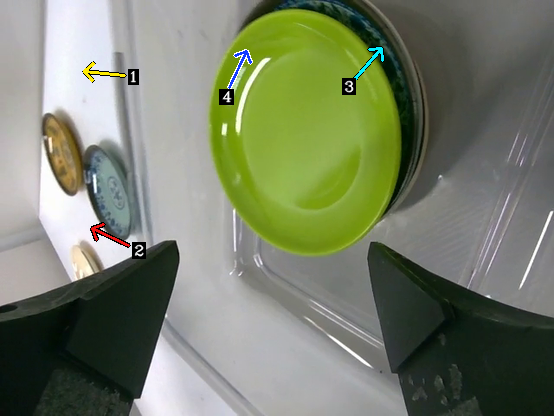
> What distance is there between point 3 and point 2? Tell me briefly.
Somewhere around 65.7 centimeters.
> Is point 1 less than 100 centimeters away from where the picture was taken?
yes
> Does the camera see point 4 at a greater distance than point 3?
yes
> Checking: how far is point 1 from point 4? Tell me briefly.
Just about 40.0 centimeters.
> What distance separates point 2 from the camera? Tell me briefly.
It's 65.3 centimeters away.
